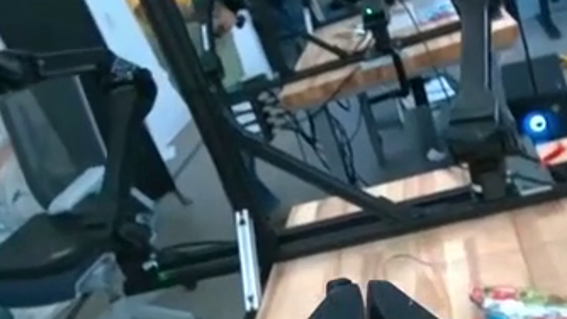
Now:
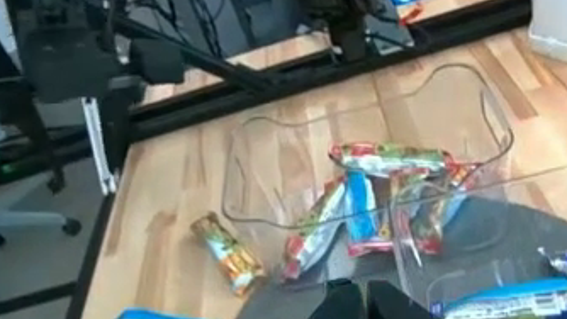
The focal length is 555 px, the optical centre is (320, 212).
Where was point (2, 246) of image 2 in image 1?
out of view
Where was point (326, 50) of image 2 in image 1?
[465, 187]
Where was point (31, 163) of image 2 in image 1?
[183, 273]
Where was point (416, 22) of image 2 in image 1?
[558, 164]
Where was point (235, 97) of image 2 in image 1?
[373, 227]
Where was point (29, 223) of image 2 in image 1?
[163, 318]
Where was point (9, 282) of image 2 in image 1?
out of view
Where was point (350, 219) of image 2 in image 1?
out of view
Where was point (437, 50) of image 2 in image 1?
out of view
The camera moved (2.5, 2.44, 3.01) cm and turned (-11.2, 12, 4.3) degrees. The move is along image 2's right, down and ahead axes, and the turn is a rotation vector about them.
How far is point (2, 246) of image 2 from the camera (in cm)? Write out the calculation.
Match in image 1: out of view, so can't triangulate
Depth by eye ≈ 222.2 cm
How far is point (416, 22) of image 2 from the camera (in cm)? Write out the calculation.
Match in image 1: (558, 164)
Lens distortion: small
Corrected for the turn = (558, 164) rotated by (11.2, -12, -4.3) degrees = (428, 45)
Disparity in y = 45 - 22 = 23 px
Pixels from centre = 45 - 212 = -167 px
Depth = (focal length · move down - pixels from centre · move ahead) / disparity = (555 · 2.44 - (-167) · 3.01) / 23 = (1354.2 - (-502.67)) / 23 = 1856.87 / 23 = 80.7 cm
